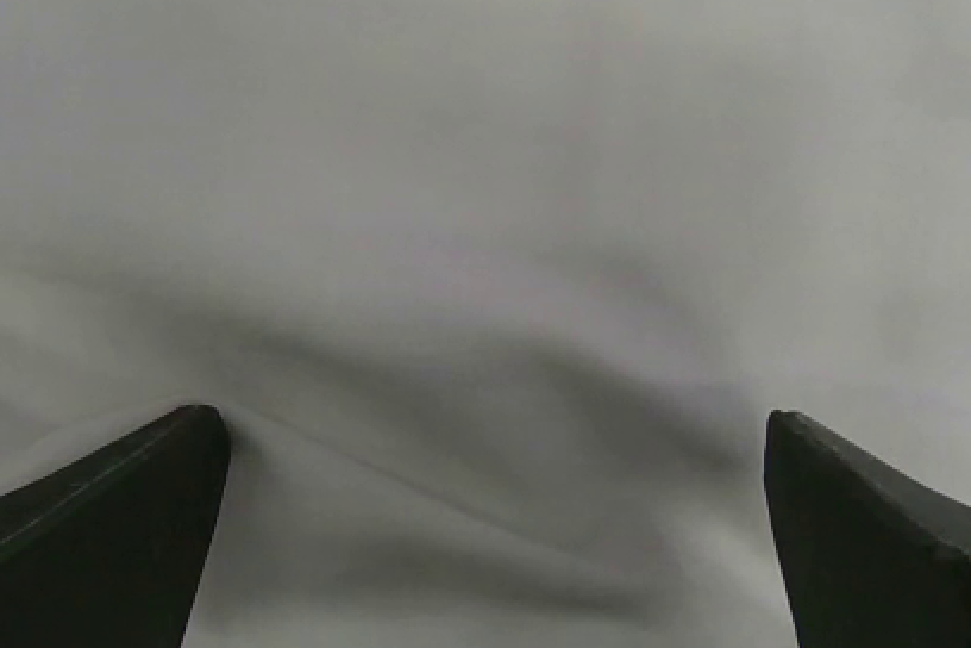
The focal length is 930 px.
The straight-line distance between the gripper tips and the thin fabric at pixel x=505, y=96 is 5.3 cm.
